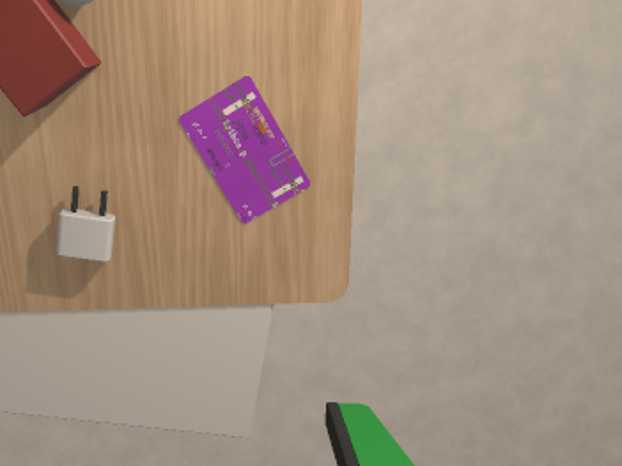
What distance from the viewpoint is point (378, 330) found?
1485 millimetres

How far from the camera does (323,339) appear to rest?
1470 mm

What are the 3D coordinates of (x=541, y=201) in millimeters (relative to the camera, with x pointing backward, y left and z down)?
(-1446, -494, -70)

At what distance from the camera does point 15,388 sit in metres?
0.434

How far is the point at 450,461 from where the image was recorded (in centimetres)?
164.0

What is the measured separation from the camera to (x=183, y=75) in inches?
15.12

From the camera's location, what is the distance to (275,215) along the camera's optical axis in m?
0.424

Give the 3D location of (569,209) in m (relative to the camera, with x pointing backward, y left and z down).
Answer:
(-1.464, -0.558, -0.051)

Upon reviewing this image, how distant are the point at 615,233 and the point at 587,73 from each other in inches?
14.59

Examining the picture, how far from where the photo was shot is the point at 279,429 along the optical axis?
153.1 cm

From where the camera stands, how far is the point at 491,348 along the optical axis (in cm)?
154.9
